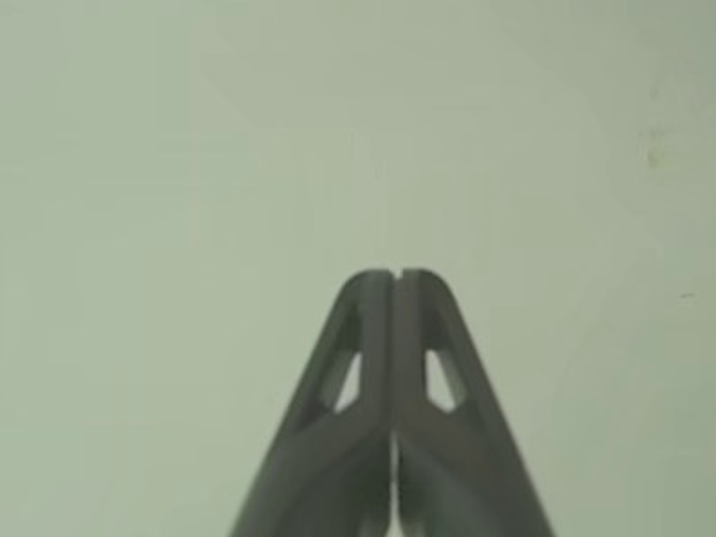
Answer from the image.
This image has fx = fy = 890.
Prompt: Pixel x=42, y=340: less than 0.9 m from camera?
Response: yes

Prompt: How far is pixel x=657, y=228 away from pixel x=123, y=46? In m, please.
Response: 0.402 m

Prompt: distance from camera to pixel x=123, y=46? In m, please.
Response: 0.566 m

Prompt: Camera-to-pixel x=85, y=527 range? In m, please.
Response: 0.758 m

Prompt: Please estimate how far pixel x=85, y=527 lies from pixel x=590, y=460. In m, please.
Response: 0.435 m

